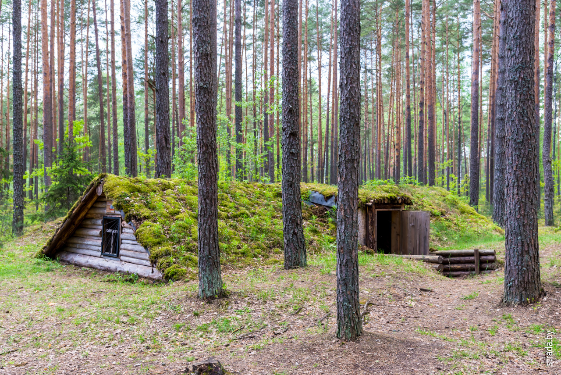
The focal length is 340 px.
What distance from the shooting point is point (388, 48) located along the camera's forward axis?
90.7 feet

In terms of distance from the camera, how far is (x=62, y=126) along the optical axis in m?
20.5

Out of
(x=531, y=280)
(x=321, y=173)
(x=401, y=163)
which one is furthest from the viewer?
(x=401, y=163)

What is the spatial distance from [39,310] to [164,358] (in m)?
3.36

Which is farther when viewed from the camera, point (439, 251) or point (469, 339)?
point (439, 251)

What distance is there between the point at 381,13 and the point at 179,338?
25.1 metres

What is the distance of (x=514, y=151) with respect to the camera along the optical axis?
17.5 feet

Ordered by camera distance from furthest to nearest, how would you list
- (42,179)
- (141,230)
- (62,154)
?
1. (42,179)
2. (62,154)
3. (141,230)

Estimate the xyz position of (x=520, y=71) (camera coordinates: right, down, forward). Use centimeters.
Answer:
(376, -182, 535)

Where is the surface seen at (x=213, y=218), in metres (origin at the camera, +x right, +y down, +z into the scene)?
(-1.18, 0.55, 6.00)

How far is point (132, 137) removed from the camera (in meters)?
14.1

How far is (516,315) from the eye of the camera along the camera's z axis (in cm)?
498

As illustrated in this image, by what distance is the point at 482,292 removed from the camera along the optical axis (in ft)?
21.0

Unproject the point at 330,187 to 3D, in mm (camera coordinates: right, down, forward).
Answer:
(1840, 16, 12641)

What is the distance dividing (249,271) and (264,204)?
3.76m

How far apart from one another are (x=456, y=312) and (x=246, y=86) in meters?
24.7

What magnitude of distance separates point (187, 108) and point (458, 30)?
96.8ft

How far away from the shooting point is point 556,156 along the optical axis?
140 feet

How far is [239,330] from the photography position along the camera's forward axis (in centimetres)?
520

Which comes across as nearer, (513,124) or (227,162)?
(513,124)

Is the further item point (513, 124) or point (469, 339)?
point (513, 124)

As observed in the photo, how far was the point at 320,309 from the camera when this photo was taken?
5.77m

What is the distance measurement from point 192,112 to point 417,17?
17.7 m
